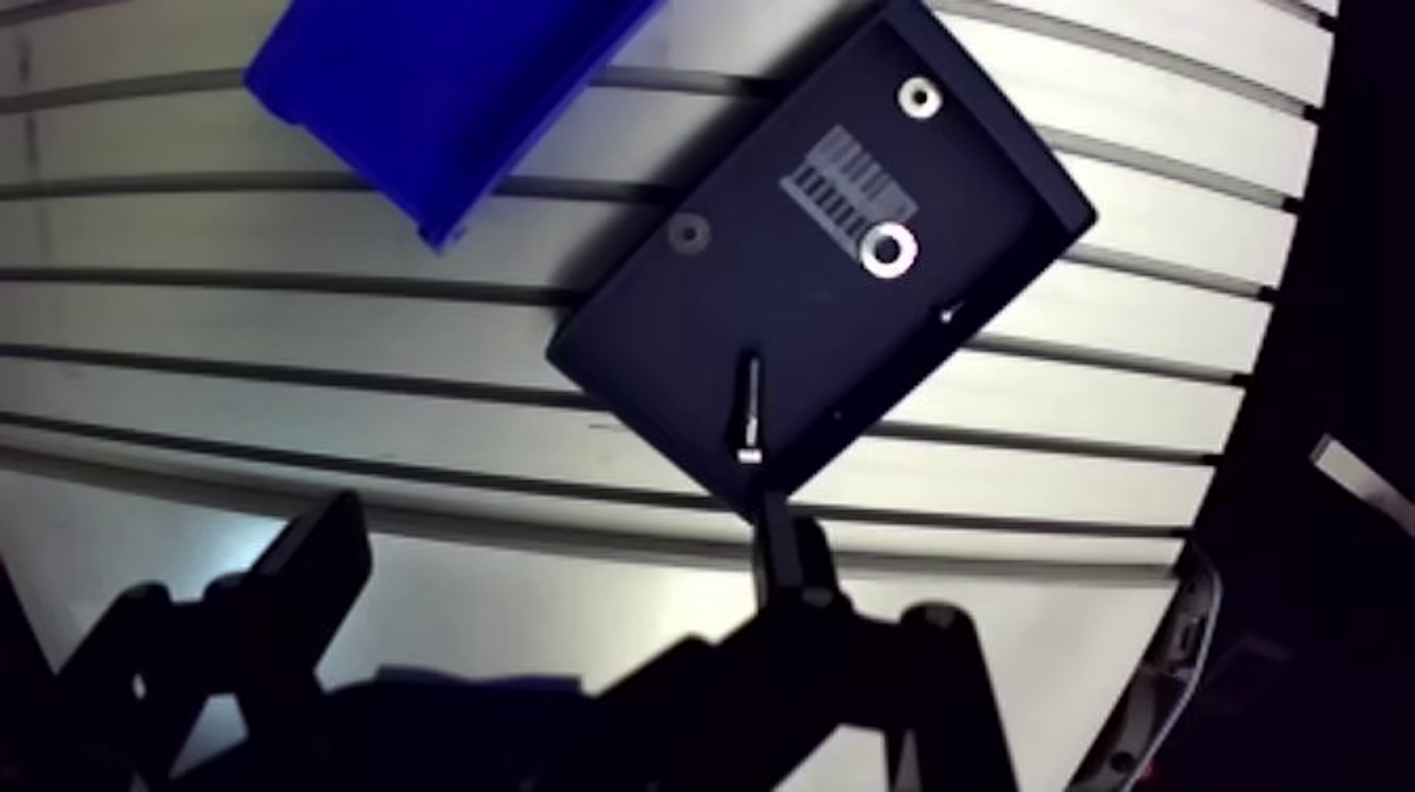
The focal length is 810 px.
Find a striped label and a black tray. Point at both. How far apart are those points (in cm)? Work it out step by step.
Striped label: at (836, 186), depth: about 32.2 cm
Black tray: at (748, 285), depth: about 34.3 cm
Gap across the image: about 5.3 cm
Depth gap = 34.3 - 32.2 = 2.1 cm
Straight-line distance = sqrt(gap across the image^2 + depth gap^2) = sqrt(5.3^2 + 2.1^2) = 5.7 cm
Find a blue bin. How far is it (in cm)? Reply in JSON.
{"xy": [430, 83], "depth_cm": 30.8}
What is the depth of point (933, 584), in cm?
41.3
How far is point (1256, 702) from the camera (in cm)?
187.4
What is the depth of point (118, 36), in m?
0.287
